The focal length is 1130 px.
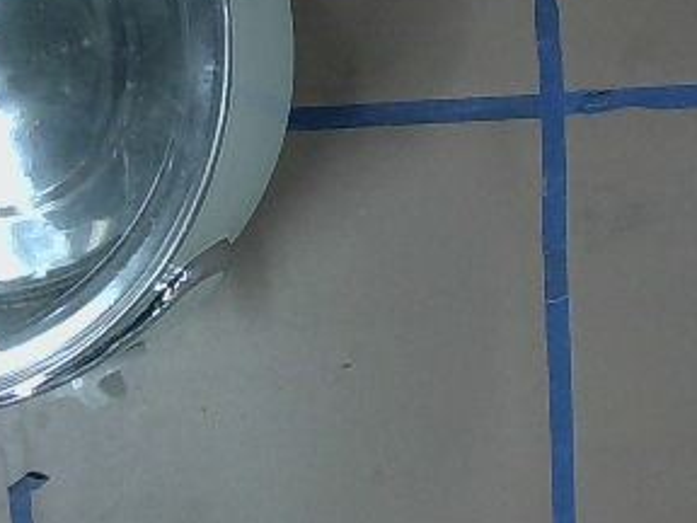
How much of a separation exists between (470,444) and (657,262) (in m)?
0.114

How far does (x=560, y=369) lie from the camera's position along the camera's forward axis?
487 millimetres

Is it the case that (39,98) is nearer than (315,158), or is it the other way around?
(39,98)

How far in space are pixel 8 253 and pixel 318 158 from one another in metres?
0.133

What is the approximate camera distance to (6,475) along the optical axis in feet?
1.702

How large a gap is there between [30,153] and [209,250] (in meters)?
0.081

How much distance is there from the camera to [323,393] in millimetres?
498

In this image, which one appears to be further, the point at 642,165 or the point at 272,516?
the point at 272,516

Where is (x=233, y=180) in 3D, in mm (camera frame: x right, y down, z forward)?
(-39, -28, 385)

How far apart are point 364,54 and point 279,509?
205 millimetres

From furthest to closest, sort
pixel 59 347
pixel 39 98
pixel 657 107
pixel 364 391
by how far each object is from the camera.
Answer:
pixel 364 391 → pixel 657 107 → pixel 39 98 → pixel 59 347

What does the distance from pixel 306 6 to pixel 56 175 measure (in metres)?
0.126

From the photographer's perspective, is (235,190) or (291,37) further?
(291,37)

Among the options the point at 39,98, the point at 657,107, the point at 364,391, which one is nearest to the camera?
the point at 39,98

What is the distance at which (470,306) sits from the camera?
19.11 inches

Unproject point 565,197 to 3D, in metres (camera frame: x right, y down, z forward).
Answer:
(0.092, -0.027, 0.473)

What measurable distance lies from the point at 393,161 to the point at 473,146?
34mm

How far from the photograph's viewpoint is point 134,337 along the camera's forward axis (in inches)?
15.14

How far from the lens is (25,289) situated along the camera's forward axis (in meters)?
0.398

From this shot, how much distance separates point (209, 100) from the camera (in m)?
0.351

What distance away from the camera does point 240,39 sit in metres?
0.354

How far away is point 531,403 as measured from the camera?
49.1 centimetres

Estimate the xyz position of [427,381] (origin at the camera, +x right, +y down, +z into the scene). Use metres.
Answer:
(0.035, 0.052, 0.493)
